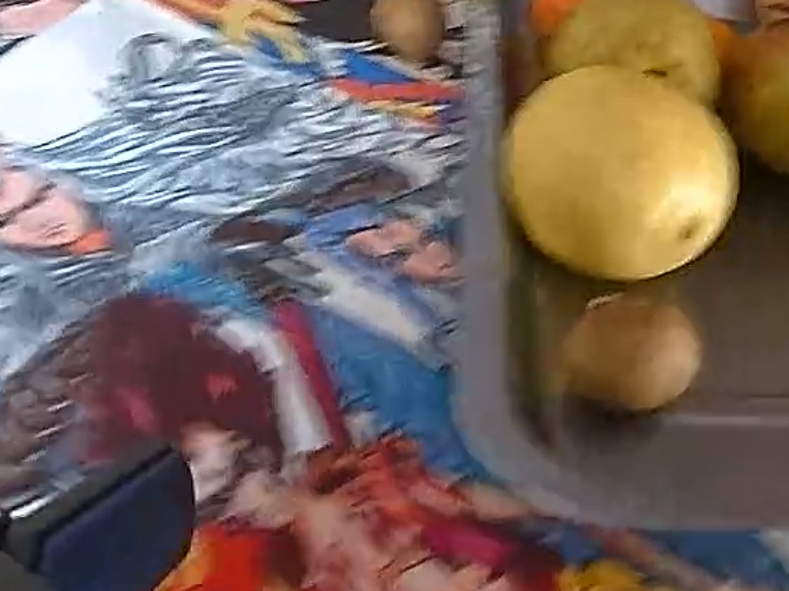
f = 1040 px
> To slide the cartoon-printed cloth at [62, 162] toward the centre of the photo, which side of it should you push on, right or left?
left
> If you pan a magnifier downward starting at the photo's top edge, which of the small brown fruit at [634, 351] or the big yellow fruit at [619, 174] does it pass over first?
the big yellow fruit
